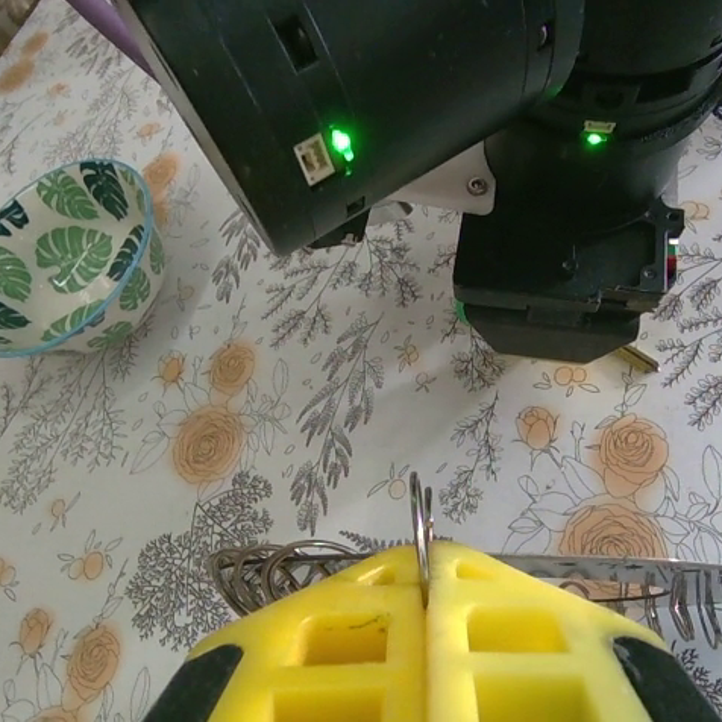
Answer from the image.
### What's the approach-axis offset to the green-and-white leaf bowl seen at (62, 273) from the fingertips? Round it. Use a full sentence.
The remaining forward travel before the fingers are even with the green-and-white leaf bowl seen at (62, 273) is 27 centimeters.

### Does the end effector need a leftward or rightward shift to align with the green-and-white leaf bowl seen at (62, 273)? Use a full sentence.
In the photo, the green-and-white leaf bowl seen at (62, 273) is found to the left of the gripper.

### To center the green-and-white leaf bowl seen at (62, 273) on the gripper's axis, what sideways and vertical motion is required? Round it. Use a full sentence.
In the gripper frame, pointing the fingers straight at the green-and-white leaf bowl seen at (62, 273) calls for a shift of 22 centimeters left and 4 centimeters down.

